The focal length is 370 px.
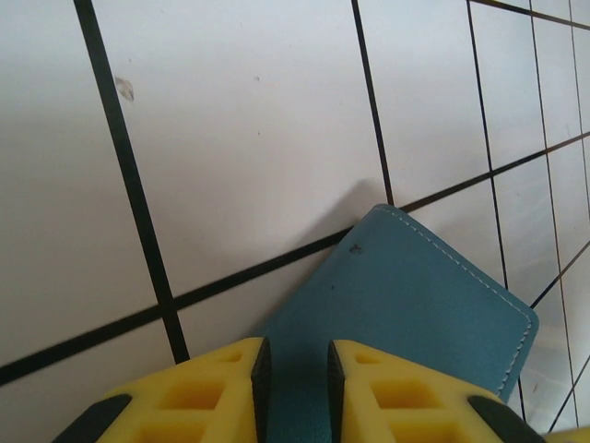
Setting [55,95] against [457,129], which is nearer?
[55,95]

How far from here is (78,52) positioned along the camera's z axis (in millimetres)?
83

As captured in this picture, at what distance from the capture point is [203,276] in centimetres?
10.2

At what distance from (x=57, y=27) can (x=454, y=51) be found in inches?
7.22

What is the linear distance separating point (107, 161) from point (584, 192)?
404mm

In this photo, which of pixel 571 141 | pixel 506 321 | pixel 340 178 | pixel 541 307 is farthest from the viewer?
pixel 571 141

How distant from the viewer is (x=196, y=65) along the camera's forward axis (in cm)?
10.1

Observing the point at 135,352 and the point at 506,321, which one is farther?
the point at 506,321

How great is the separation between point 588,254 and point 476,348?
1.077 feet

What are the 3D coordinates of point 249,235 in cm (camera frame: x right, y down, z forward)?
(-1.3, 0.4, 11.1)

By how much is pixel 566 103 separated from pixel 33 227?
386 mm

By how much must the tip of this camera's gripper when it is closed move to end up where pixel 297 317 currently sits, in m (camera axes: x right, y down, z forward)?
(0.000, -0.007, 0.011)

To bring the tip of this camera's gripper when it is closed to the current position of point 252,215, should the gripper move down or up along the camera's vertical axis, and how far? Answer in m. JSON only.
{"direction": "up", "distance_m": 0.037}

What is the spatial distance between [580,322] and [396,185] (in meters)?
0.292

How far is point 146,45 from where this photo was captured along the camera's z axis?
9.3 cm

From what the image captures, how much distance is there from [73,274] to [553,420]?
13.50 inches

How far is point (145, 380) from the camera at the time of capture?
6.9cm

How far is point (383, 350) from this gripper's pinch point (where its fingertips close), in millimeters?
27

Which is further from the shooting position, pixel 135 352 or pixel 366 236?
pixel 366 236

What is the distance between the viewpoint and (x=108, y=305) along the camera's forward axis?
8.6 centimetres

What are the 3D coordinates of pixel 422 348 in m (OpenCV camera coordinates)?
(0.038, 0.037, 0.107)

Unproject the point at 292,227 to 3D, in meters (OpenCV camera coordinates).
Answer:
(0.000, 0.001, 0.122)

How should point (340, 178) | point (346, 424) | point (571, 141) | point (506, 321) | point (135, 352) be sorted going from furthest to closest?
point (571, 141) > point (340, 178) > point (506, 321) > point (135, 352) > point (346, 424)

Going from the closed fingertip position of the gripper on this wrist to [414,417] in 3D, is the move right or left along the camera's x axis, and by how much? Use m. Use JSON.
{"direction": "right", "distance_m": 0.018}

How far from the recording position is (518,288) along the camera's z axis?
23.9 centimetres

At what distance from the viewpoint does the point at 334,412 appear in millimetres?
86

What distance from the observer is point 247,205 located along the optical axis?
111mm
